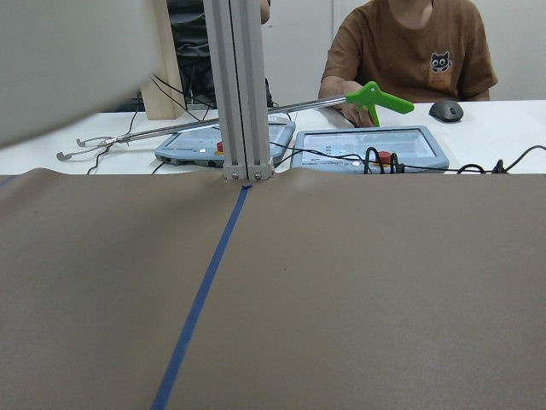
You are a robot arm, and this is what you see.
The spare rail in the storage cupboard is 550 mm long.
The point at [90, 196] is how far from the camera?
=> Maybe 56.1 cm.
Which sits further from the lens, the point at [84, 169] or the metal post seen at [239, 84]?
=> Farther: the point at [84, 169]
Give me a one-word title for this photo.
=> Workspace
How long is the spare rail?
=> 550 mm
In this picture, how far from the camera is the point at [392, 233]?
=> About 43.3 cm.
What's the length of the vector from the point at [473, 18] to the metal post seen at [239, 84]?
=> I'd say 109.5 cm.
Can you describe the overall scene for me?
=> A brown surface with a blue tape line fills the foreground, with a metal post standing at its far edge. Behind it is a white table with two tablet-like devices, black cables, a mouse and a long tool with a green handle. A person in a brown T-shirt sits on the far side, and part of a blurred pale object covers the top left.
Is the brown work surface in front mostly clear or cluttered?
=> It's clear, with just a strip of blue tape on it.
